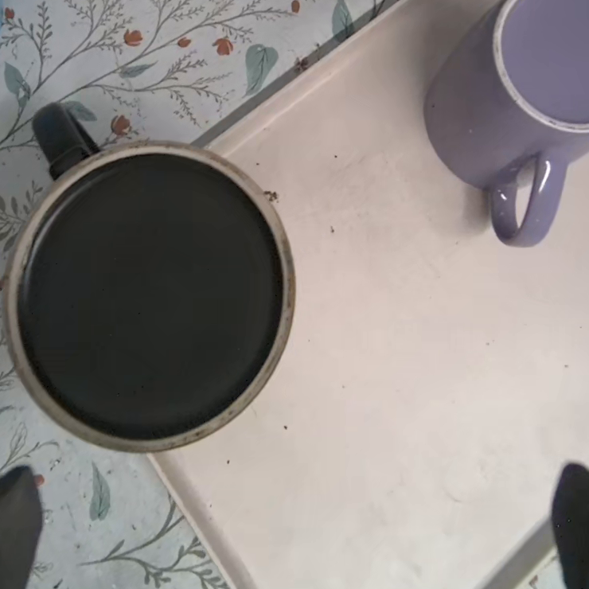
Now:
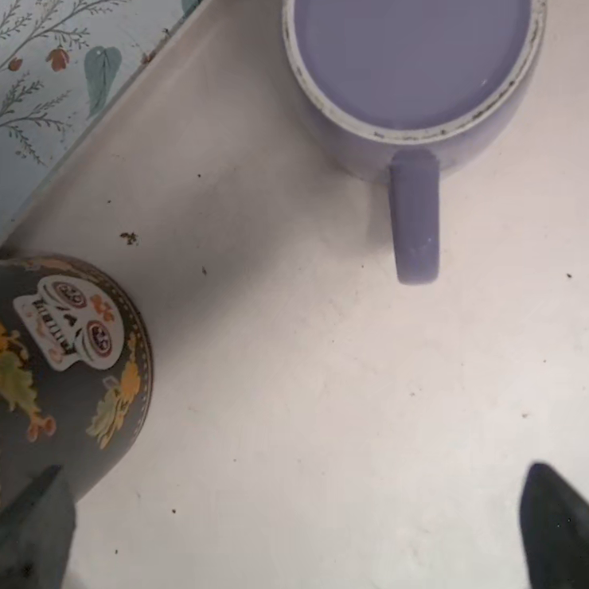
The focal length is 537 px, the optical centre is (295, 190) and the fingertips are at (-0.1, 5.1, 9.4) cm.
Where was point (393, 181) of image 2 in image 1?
[535, 164]
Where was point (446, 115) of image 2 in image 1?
out of view
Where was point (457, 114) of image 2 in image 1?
out of view
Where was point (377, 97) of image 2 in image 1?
[549, 98]
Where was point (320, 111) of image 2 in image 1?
[510, 99]
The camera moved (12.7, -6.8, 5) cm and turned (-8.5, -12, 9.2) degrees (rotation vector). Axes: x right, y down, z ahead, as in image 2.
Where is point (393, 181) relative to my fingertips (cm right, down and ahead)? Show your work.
Same point in image 1: (535, 164)
Lens distortion: small
With the camera's turn undone = (535, 164) rotated by (8.5, 12, -9.2) degrees = (679, 20)
Parallax in x = 679 - 393 = 286 px
Pixels from centre = 679 - 295 = 384 px
Depth = (focal length * move right - pixels from centre * move ahead) / parallax = (537 * 12.7 - 384 * 5) / 286 = (6819.9 - 1920) / 286 = 4899.9 / 286 = 17.1 cm
Right of the camera = (x - centre x) * depth / focal length = (393 - 295) * 17.1 / 537 = 3.1 cm
Down from the camera = (y - centre y) * depth / focal length = (181 - 190) * 17.1 / 537 = -0.3 cm
From the fingertips = (right, down, depth) - fingertips = (3.1, -0.3, 17.1) - (-0.1, 5.1, 9.4) = (3.2, -5.4, 7.7) cm
Between the fingers? no
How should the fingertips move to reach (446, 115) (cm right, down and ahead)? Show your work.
Same point in image 1: out of view, so can't triangulate
Depth ≈ 15.0 cm
Right of the camera = (x - centre x) * depth / focal length = (446 - 295) * 15.0 / 537 = 4.2 cm
Down from the camera = (y - centre y) * depth / focal length = (115 - 190) * 15.0 / 537 = -2.1 cm
From the fingertips = (right, down, depth) - fingertips = (4.2, -2.1, 15.0) - (-0.1, 5.1, 9.4) = (4.3, -7.2, 5.6) cm
Between the fingers? no
